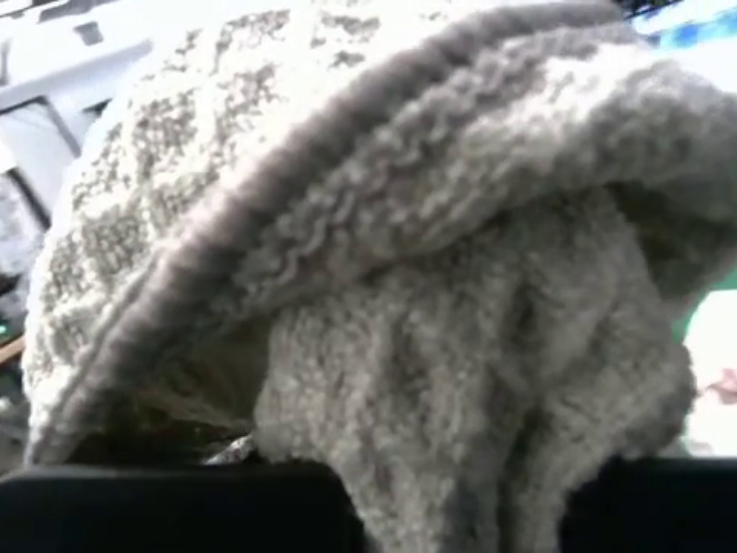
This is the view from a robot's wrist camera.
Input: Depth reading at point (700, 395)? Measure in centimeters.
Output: 44.5 centimetres
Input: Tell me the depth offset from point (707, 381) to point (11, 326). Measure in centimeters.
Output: 205.4 centimetres
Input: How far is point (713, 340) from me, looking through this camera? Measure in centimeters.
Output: 48.0 centimetres
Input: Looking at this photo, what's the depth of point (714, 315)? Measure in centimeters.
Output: 50.4 centimetres
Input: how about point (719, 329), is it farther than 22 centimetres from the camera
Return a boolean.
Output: True
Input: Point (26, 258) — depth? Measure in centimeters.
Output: 432.9 centimetres
